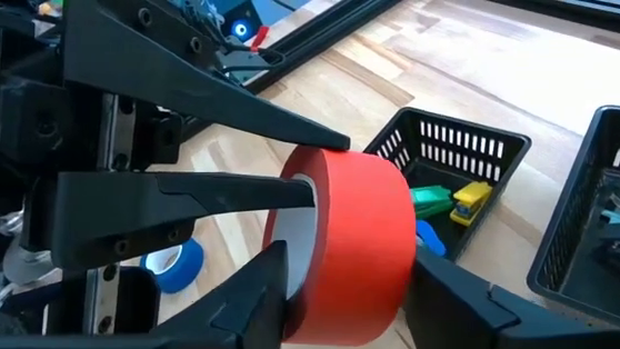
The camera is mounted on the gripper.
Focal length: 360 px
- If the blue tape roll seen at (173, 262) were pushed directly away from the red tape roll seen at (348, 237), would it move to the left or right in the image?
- left
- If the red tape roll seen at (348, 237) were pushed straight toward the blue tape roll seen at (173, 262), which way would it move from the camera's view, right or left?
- left
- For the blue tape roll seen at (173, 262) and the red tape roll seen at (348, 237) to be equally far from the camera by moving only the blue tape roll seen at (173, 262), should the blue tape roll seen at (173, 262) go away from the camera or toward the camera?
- toward the camera
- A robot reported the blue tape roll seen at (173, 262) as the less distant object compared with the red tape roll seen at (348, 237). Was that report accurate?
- no
